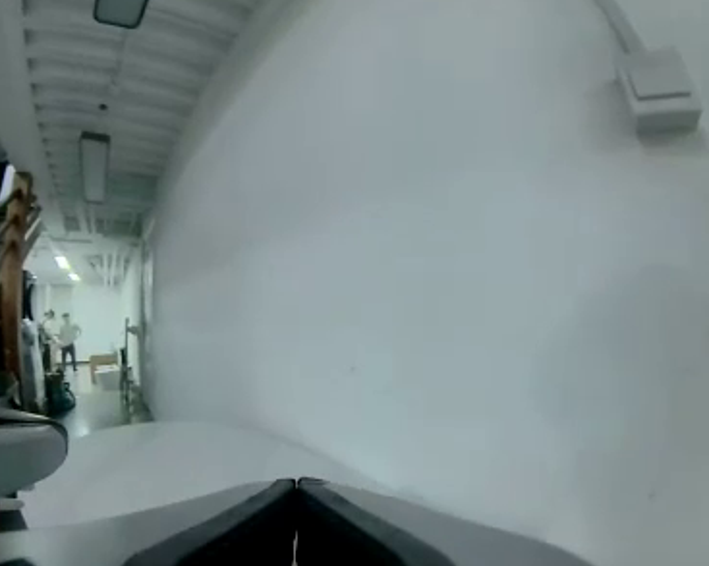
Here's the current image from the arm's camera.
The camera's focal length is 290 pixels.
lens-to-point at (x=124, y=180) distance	2.59 m
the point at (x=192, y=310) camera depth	1.41 m
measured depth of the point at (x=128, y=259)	3.68 m
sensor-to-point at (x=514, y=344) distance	0.38 m
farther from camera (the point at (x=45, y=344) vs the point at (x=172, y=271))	the point at (x=45, y=344)
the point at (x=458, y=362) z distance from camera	0.43 m
